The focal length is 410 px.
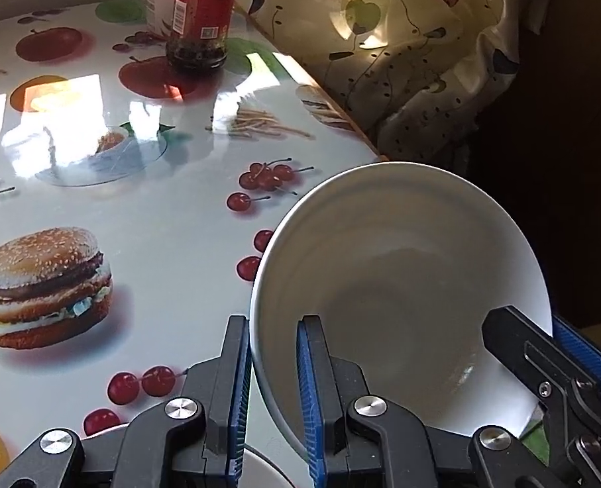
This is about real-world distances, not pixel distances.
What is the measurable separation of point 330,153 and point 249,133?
7.5 cm

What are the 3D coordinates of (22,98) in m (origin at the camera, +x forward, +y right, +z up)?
(0.300, -0.260, 0.135)

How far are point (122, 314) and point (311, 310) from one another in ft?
0.447

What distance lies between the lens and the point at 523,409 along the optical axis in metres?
0.125

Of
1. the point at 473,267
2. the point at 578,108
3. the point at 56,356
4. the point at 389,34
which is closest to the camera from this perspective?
the point at 473,267

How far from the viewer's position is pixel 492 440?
0.222ft

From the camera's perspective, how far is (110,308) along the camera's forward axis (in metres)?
0.225

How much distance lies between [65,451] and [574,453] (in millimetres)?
114

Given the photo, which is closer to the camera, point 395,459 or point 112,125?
point 395,459

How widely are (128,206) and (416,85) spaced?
0.462 m

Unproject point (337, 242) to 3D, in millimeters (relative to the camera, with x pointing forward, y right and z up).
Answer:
(148, 14, 1)

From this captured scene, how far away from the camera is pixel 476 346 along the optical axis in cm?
15.4

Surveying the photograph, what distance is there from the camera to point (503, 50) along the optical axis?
0.484 m

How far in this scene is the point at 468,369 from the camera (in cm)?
15.2

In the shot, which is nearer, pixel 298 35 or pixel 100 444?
pixel 100 444

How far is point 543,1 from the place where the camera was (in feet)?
2.184

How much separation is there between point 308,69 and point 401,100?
14.5 centimetres

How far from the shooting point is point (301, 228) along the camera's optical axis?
0.433 ft

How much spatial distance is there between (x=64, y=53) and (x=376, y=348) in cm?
42.8

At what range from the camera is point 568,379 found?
10.5cm

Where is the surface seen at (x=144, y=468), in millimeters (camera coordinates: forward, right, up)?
(60, -26, -40)

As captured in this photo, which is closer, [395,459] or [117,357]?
[395,459]

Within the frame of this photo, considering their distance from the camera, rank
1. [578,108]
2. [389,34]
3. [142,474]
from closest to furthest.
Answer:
[142,474] < [389,34] < [578,108]
